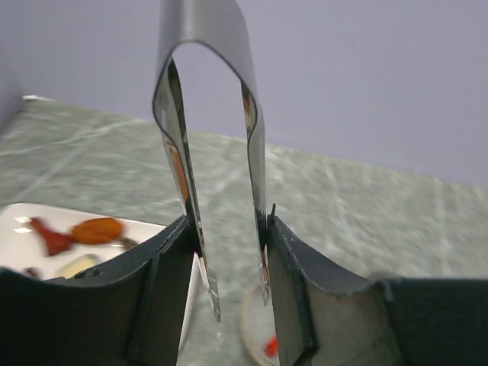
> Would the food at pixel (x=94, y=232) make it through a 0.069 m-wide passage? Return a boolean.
true
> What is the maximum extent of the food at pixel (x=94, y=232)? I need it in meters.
0.061 m
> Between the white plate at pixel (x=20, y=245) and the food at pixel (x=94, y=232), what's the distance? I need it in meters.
0.085 m
